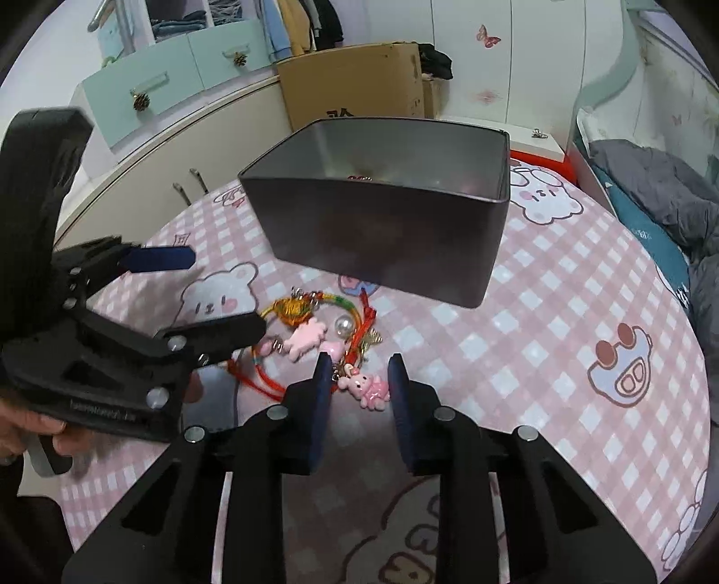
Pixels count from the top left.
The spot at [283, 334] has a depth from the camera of 14.9cm.
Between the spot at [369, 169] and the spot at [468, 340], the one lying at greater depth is the spot at [369, 169].
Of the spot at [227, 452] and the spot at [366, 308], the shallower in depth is the spot at [227, 452].
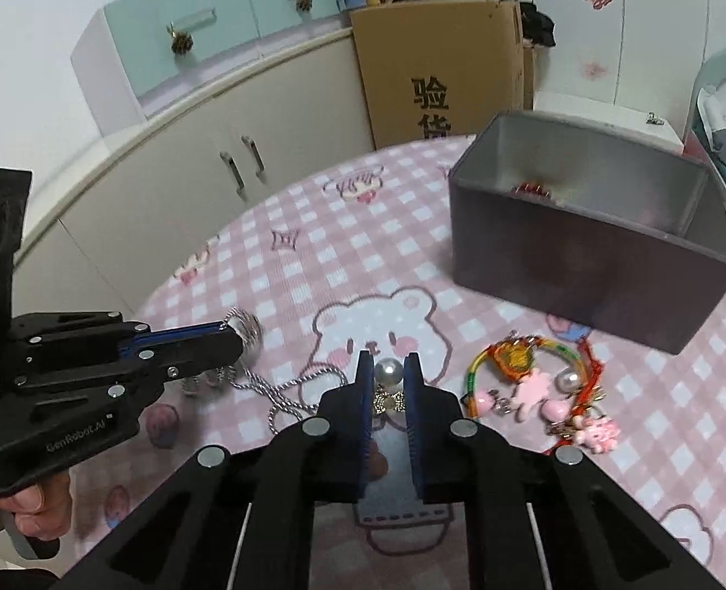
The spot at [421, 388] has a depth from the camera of 9.9cm.
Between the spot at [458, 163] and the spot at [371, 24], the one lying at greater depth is the spot at [371, 24].
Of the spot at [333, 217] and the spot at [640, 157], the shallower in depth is the spot at [640, 157].
